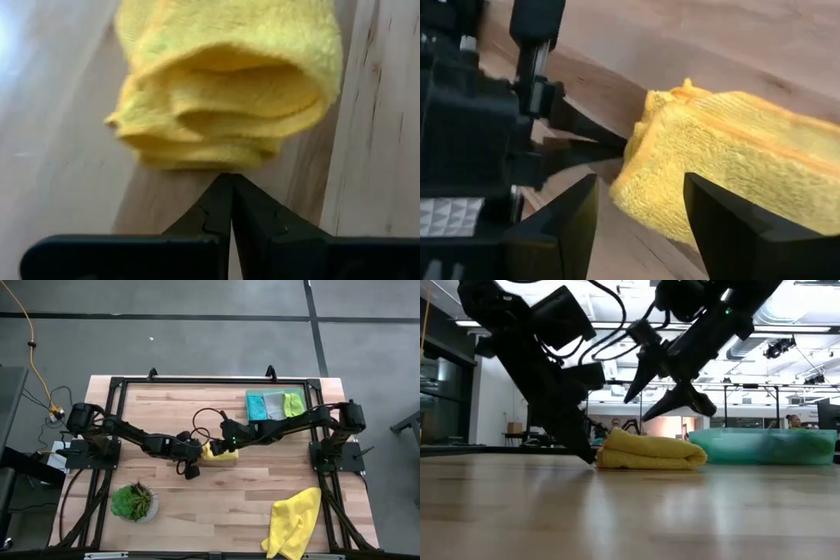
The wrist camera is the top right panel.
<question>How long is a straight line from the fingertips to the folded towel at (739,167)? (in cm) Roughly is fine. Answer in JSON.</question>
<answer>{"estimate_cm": 7}</answer>
